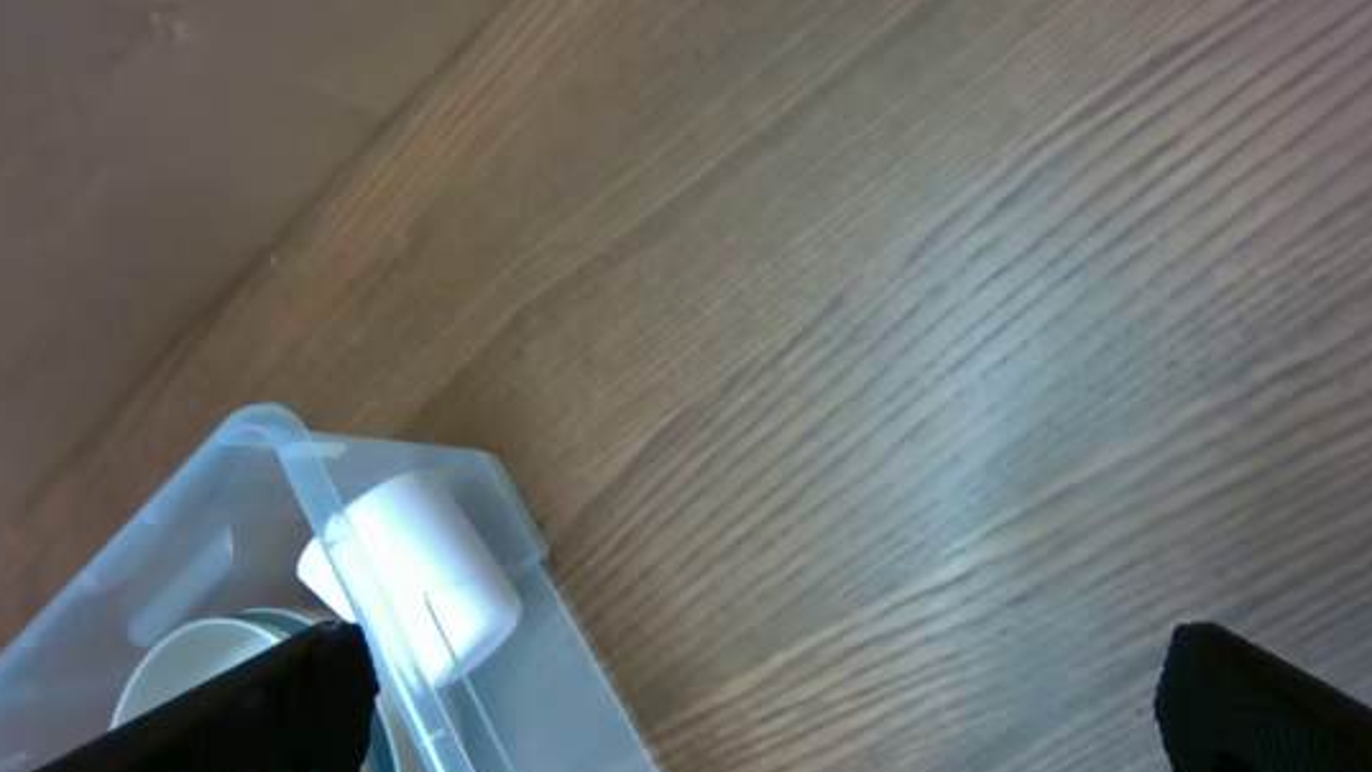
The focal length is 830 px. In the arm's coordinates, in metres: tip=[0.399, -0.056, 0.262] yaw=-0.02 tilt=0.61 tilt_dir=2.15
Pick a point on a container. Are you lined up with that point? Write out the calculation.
Container: at (537, 757)
Spot straight below the gripper: (994, 491)
Offset right in the image ≈ -0.184 m
Offset up in the image ≈ -0.116 m
Image right, in the arm's axes = (cos(yaw), sin(yaw)) = (cos(-0.02), sin(-0.02)) = (1.000, -0.020)
Image up, in the arm's axes = (-sin(yaw), cos(yaw)) = (0.020, 1.000)
Move = offset right * image right + offset up * image up = -0.184 * (1.000, -0.020) + (-0.116) * (0.020, 1.000) = (-0.186, -0.112) m
Goal = tip + move = (0.399, -0.056) + (-0.186, -0.112) = (0.213, -0.168) m
Distance to move = sqrt((-0.186)^2 + (-0.112)^2) = 0.217 m
Lined up (within 0.02 m)? 0.217 >= 0.02, so no
